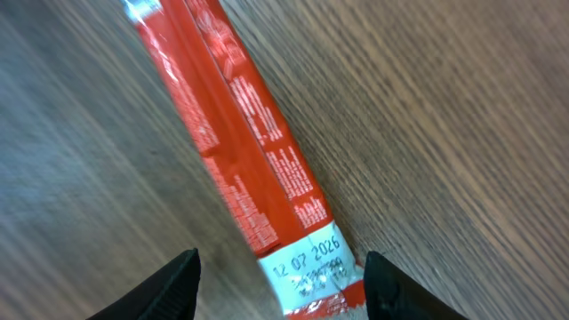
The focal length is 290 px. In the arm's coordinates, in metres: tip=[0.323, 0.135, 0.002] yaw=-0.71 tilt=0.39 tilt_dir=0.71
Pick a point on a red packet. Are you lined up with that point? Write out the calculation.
Red packet: at (232, 116)
Going straight down, the gripper lands at: (281, 263)
Gap right in the picture ≈ -0.015 m
Gap up in the picture ≈ 0.049 m
Picture right, in the arm's axes = (cos(yaw), sin(yaw)) = (cos(-0.71), sin(-0.71)) = (0.758, -0.652)
Picture up, in the arm's axes = (-sin(yaw), cos(yaw)) = (0.652, 0.758)
Move = gap right × picture right + gap up × picture up = -0.015 × (0.758, -0.652) + 0.049 × (0.652, 0.758) = (0.021, 0.047) m
Goal = tip + move = (0.323, 0.135) + (0.021, 0.047) = (0.344, 0.182) m
Length of the move = √(0.021² + 0.047²) = 0.051 m
Lined up (within 0.02 m)? 0.051 ≥ 0.02, so no
